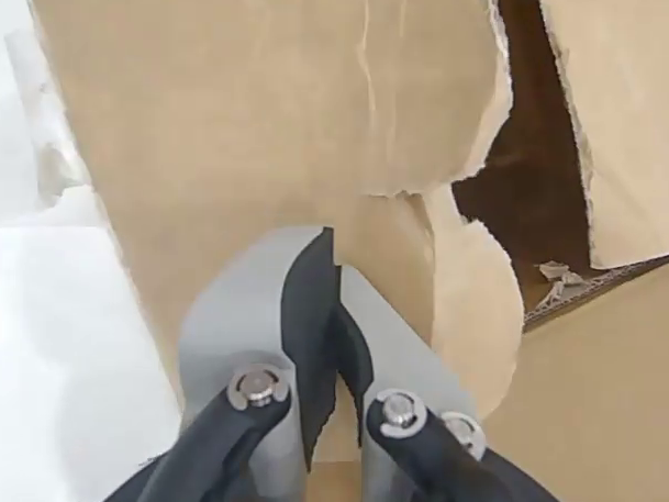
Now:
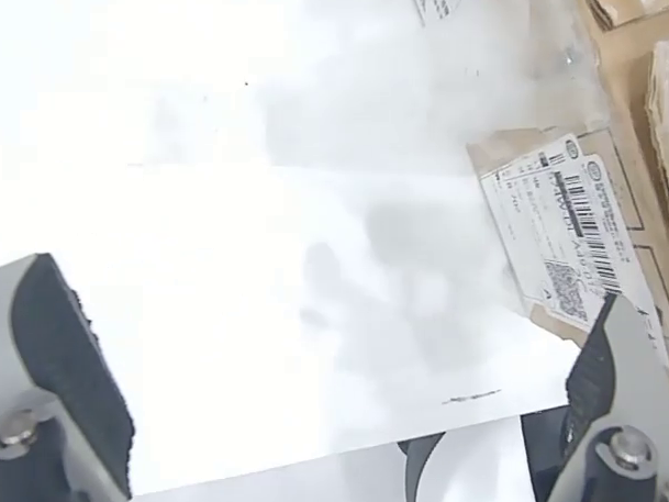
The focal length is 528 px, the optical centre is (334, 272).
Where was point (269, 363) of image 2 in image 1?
out of view
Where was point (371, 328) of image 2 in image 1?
[49, 401]
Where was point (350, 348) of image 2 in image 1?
[27, 426]
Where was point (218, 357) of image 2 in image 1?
out of view
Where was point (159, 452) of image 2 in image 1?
out of view
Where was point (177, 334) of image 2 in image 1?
out of view
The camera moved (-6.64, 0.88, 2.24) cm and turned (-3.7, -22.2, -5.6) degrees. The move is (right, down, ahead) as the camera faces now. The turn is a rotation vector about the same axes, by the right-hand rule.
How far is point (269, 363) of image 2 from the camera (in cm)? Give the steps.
In image 1: out of view, so can't triangulate
Depth ~ 31.7 cm
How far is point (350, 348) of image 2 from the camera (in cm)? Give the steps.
In image 1: (27, 426)
Lens distortion: too large to triangulate
Depth ~ 31.7 cm
